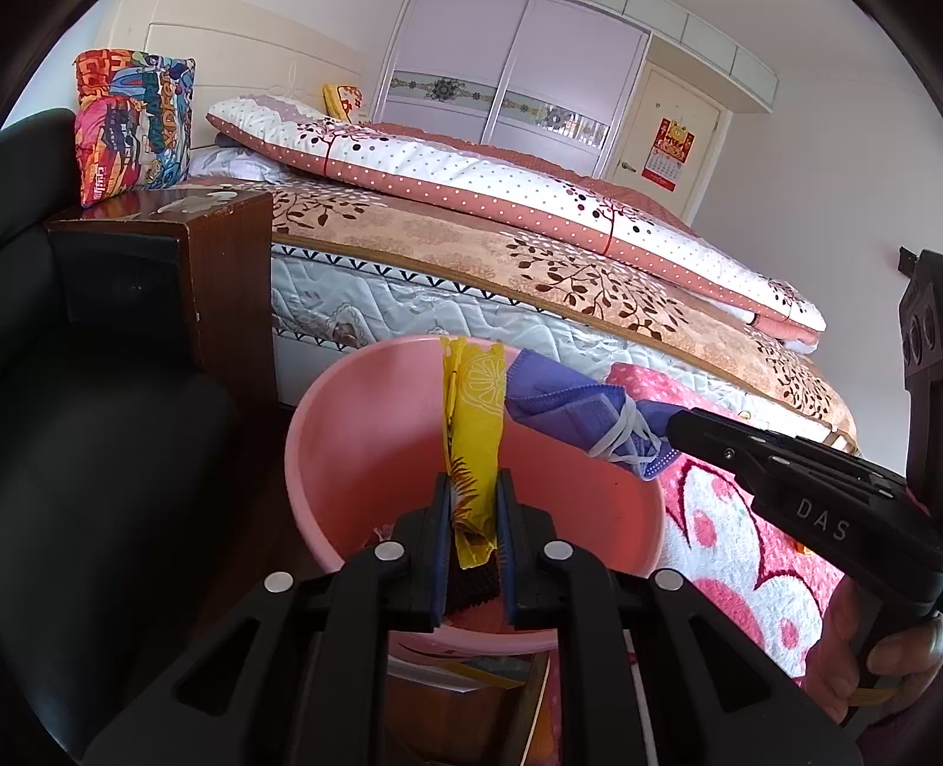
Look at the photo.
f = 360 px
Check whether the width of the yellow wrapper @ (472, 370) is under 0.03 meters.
yes

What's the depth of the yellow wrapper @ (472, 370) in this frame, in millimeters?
143 millimeters

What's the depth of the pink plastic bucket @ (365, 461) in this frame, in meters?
0.264 meters

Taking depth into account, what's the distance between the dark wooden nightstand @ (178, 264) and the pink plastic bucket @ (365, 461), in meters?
0.314 meters

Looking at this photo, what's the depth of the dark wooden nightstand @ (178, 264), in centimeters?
28.7 centimeters

